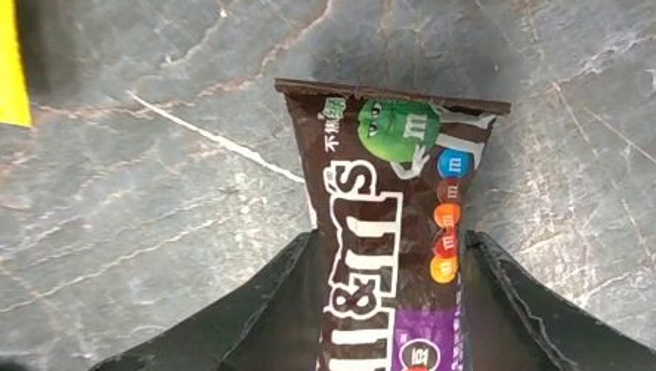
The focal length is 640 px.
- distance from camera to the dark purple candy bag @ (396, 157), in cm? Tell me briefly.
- Roughly 16.9 centimeters from the viewpoint.
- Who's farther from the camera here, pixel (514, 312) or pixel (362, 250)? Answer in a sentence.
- Pixel (362, 250) is the more distant one.
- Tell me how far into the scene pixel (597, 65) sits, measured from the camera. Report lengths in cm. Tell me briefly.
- Approximately 17.5 centimeters.
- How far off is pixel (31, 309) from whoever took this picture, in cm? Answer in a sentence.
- It's roughly 22.8 centimeters from the lens.
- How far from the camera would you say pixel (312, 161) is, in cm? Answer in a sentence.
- It's 17.4 centimeters away.
